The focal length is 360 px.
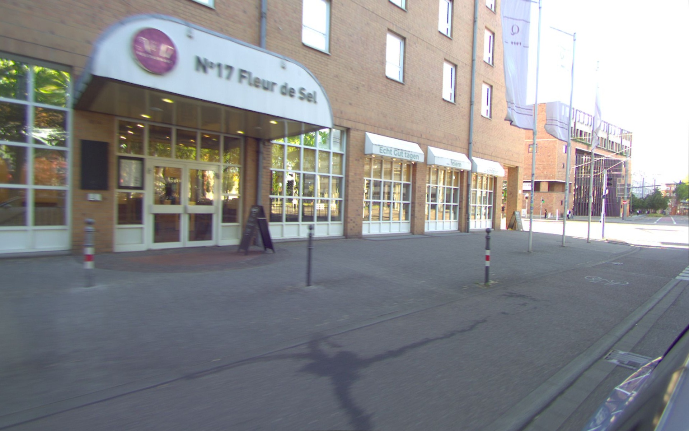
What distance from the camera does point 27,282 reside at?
5.27 meters

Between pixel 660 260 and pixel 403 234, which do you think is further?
pixel 403 234

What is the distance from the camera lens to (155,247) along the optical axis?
8659mm

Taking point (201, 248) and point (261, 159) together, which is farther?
point (261, 159)

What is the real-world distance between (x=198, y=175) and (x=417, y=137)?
342 inches

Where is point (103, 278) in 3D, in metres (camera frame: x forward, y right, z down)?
(5.70, -3.78, 1.02)

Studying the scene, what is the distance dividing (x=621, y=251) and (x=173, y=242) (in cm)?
1506

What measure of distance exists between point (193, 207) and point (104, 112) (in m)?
2.78

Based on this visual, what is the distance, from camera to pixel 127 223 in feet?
32.1

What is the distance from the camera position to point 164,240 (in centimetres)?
1028

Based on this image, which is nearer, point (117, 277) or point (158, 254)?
point (117, 277)

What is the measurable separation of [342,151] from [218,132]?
14.5ft

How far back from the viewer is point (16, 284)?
16.8 feet

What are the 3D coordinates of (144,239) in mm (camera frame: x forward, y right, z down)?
(8458, -4635, 648)

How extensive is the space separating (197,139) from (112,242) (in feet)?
13.4

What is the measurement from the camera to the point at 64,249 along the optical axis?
7.44 meters

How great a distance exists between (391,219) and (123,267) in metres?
9.92

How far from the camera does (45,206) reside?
10.2 metres

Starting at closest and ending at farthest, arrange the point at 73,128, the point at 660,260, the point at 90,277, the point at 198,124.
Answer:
the point at 90,277 < the point at 73,128 < the point at 198,124 < the point at 660,260

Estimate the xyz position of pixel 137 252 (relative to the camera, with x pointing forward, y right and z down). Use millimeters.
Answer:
(8167, -4647, 911)

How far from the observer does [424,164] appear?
15323mm

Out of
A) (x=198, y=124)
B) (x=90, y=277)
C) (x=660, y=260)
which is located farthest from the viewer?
(x=660, y=260)

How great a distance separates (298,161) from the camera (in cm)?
1141
